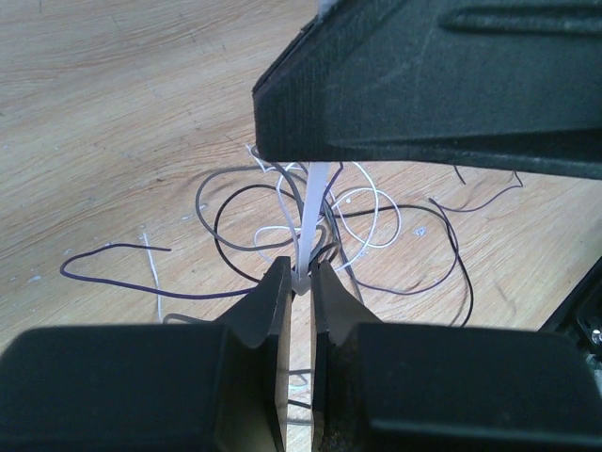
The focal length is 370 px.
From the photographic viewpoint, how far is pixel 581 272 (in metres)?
0.448

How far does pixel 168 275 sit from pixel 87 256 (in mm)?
62

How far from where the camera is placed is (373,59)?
61mm

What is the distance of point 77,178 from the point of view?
290mm

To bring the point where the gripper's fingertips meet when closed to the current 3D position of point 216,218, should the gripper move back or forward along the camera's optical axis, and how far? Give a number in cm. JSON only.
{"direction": "forward", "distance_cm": 17.0}

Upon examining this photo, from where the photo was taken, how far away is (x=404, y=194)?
390mm

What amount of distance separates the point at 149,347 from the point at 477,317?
411mm

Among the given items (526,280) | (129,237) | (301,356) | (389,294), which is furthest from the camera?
(526,280)

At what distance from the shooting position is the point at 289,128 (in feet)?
0.223

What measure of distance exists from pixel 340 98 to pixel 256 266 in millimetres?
267

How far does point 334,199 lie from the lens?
0.362m

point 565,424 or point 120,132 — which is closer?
point 565,424

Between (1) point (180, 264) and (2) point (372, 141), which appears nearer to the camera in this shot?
(2) point (372, 141)

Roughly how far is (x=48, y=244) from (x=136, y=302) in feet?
0.256

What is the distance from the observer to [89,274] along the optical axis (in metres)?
0.278

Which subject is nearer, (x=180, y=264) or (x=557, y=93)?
(x=557, y=93)

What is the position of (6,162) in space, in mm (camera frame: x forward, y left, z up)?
(277, 225, 49)

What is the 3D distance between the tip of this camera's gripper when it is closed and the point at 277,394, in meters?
0.088

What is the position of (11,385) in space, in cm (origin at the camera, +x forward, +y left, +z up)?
(3.1, 2.5, -1.4)

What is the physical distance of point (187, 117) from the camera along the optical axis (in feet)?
1.089

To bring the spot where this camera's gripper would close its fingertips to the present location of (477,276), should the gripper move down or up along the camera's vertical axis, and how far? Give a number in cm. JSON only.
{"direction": "down", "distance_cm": 3.5}

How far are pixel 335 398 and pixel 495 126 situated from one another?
2.22 inches

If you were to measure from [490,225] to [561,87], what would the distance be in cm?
39.3

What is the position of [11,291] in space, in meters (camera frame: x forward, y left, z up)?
(0.260, 0.207, -0.046)

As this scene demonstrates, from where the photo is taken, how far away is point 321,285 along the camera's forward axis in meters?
0.109

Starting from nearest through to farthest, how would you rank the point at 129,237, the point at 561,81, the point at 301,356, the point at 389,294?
1. the point at 561,81
2. the point at 129,237
3. the point at 301,356
4. the point at 389,294

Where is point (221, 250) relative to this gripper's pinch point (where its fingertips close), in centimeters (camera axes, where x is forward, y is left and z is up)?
(16.5, 6.2, -0.2)
